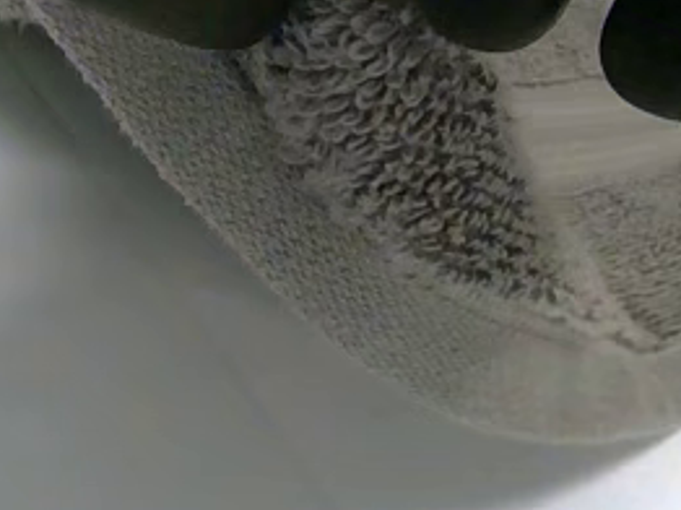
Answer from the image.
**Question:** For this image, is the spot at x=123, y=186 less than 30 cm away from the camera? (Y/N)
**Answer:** Y

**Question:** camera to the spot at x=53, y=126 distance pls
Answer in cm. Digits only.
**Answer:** 20

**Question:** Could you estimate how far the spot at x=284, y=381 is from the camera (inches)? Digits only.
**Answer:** 8

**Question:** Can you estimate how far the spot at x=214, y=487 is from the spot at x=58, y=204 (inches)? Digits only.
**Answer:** 2

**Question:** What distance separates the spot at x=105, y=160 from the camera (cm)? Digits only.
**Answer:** 20

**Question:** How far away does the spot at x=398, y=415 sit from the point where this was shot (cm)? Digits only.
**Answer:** 21

